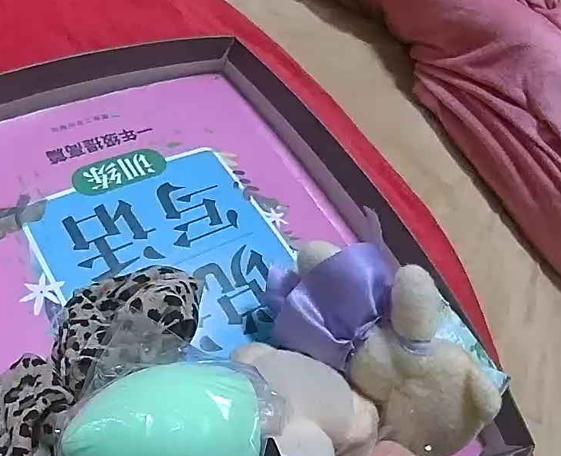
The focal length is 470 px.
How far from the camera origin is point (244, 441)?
100 mm

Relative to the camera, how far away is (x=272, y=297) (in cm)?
19.6

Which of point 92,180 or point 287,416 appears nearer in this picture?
point 287,416

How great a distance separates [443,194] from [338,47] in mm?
181

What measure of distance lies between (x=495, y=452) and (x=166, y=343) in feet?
0.665

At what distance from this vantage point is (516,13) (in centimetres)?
36.6

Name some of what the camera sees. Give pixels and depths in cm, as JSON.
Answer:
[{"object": "green sponge", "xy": [161, 444], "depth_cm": 8.9}]

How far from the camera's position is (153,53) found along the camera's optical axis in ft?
0.873

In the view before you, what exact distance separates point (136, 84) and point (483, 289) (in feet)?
0.866

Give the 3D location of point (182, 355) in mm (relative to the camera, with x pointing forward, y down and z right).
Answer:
(124, 35, -27)

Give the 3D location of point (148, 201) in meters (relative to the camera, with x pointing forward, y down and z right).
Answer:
(0.228, -0.014, -0.064)

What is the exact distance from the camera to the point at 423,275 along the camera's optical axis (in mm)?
171

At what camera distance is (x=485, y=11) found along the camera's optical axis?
365 millimetres

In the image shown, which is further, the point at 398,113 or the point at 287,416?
the point at 398,113

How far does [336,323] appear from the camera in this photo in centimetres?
17.9

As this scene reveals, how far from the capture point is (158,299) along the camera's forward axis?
16.3 centimetres

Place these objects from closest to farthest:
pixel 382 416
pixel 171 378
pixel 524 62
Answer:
pixel 171 378 → pixel 382 416 → pixel 524 62

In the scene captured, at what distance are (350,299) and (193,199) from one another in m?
0.102
